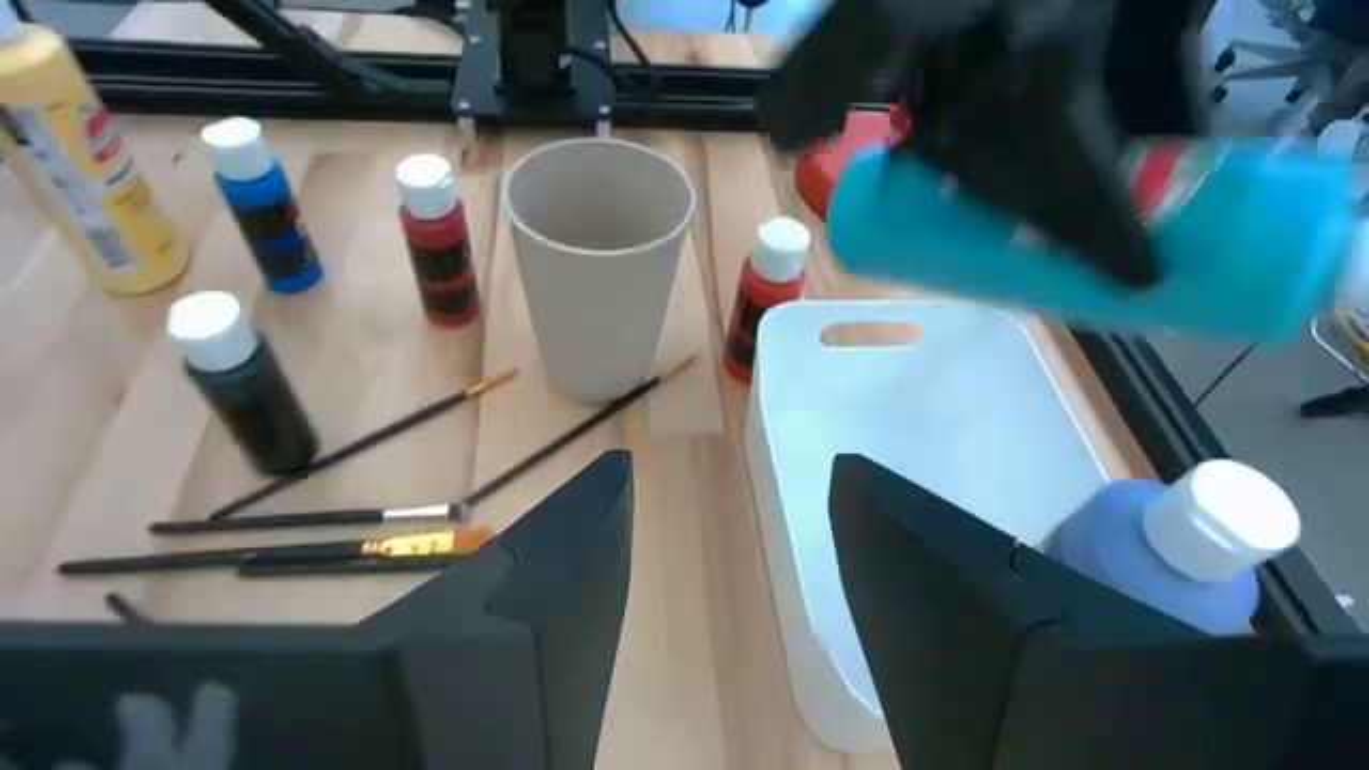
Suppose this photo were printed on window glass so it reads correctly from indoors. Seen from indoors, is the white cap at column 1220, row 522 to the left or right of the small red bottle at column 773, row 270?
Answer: Right.
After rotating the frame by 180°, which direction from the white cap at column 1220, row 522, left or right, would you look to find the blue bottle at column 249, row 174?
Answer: Right.
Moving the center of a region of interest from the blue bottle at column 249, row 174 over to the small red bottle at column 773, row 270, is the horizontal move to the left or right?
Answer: Right.
